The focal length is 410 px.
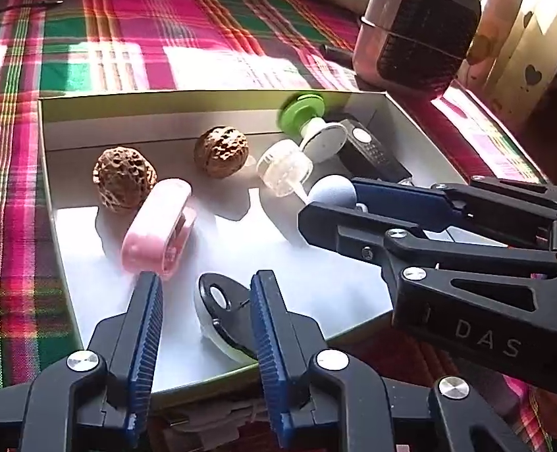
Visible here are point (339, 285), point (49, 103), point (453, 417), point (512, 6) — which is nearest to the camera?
point (453, 417)

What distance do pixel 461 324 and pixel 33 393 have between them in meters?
0.10

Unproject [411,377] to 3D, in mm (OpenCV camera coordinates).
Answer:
(69, 76, 187)

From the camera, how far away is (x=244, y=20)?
388 millimetres

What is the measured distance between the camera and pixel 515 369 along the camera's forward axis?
91 mm

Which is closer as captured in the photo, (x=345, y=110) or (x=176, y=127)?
(x=176, y=127)

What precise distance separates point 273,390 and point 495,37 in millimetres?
598

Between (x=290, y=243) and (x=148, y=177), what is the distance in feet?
0.26

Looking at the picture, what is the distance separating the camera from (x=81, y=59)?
0.25 meters

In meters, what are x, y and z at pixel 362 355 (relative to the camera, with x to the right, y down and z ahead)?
(0.041, 0.062, 0.185)

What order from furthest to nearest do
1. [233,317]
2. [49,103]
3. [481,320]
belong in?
[49,103] → [233,317] → [481,320]

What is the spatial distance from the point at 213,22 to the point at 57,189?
0.27 m

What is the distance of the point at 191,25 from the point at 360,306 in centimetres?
29.2

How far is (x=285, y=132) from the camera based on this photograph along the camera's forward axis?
261 millimetres

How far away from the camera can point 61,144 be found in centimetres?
18.6

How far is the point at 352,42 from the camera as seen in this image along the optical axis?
1.484 ft

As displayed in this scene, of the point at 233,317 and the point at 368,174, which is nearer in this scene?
the point at 233,317

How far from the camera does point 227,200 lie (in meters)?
0.21

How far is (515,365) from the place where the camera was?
91mm

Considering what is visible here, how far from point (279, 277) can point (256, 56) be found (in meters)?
0.22

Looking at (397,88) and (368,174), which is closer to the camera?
(368,174)

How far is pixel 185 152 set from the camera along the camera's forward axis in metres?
0.22

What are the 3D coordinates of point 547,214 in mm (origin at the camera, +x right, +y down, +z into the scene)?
(114, -1, 143)
